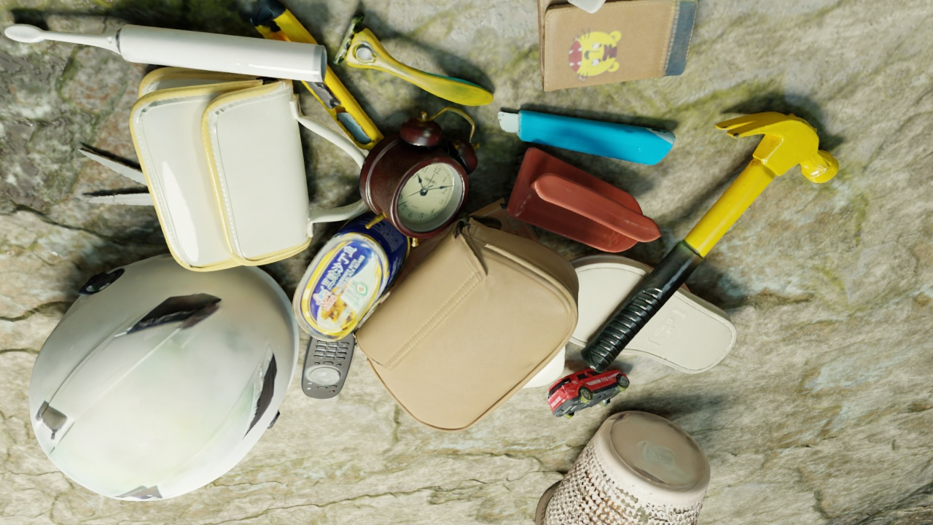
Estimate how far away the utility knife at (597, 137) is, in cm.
58.7
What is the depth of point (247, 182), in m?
0.513
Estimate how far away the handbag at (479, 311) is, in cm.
61.3
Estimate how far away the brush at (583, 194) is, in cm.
60.4
